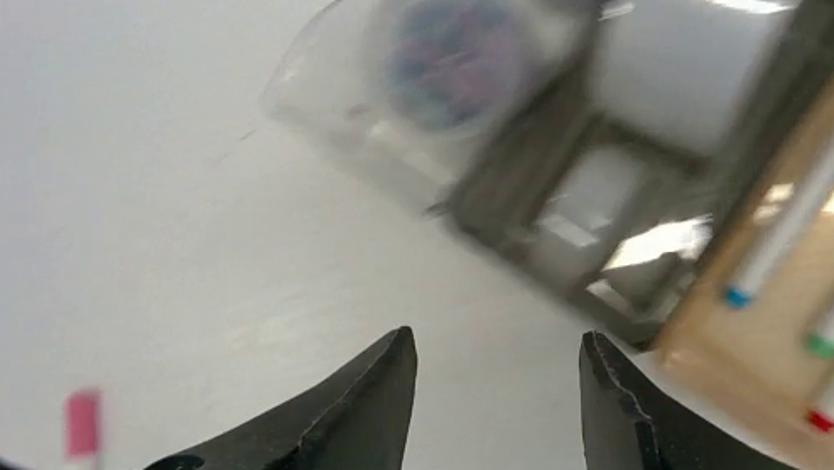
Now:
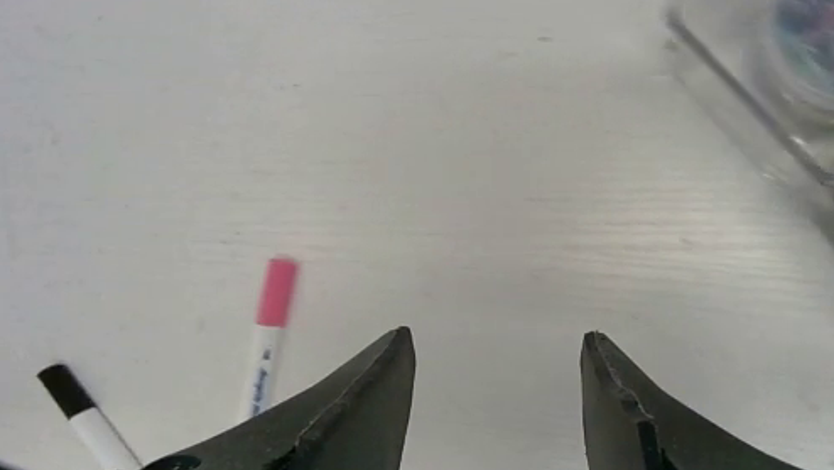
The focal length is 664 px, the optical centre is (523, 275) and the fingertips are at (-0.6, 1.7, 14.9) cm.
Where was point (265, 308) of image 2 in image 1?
[74, 439]
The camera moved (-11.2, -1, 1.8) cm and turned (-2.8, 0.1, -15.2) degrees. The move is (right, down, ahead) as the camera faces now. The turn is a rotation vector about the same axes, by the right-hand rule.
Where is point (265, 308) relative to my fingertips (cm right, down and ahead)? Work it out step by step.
Same point in image 1: (74, 439)
Lens distortion: small
Without the rotation = (74, 439) rotated by (2.8, -0.1, 15.2) degrees = (52, 283)
Parallax in x = 52 - 265 = -213 px
Pixels from centre = 52 - 523 = -471 px
Depth = (focal length * move right - pixels from centre * move ahead) / parallax = (664 * (-11.2) - (-471) * 1.8) / (-213) = (-7436.8 - (-847.8)) / (-213) = -6589 / (-213) = 30.9 cm
Right of the camera = (x - centre x) * depth / focal length = (265 - 523) * 30.9 / 664 = -12.0 cm
Down from the camera = (y - centre y) * depth / focal length = (308 - 275) * 30.9 / 664 = 1.5 cm
Offset = (right, down, depth) - fingertips = (-12.0, 1.5, 30.9) - (-0.6, 1.7, 14.9) = (-11.4, -0.2, 16.0) cm
Between the fingers? no
